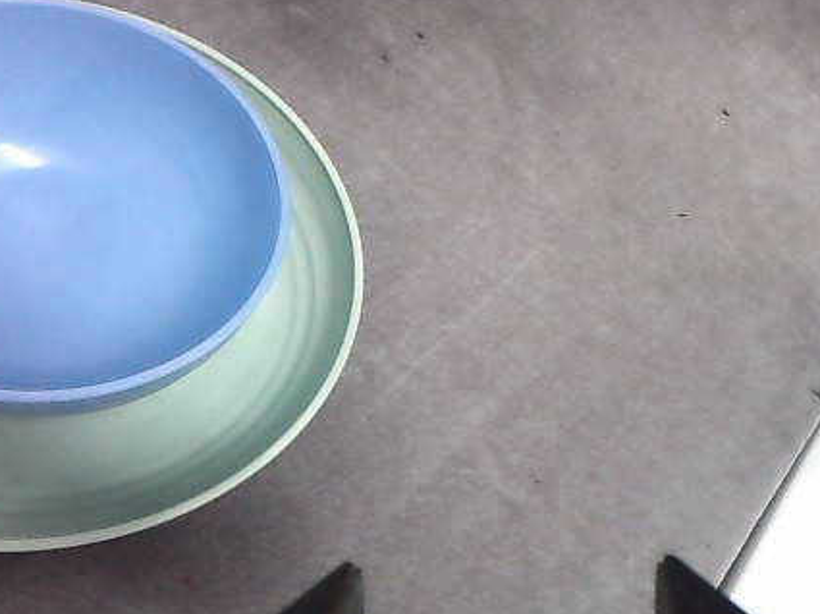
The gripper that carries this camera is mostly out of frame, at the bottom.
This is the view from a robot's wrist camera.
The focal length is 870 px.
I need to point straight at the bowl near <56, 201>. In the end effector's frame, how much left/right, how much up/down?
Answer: Left by 14.8 cm; up by 2.4 cm
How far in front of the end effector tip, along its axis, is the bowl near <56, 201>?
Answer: 18.1 cm
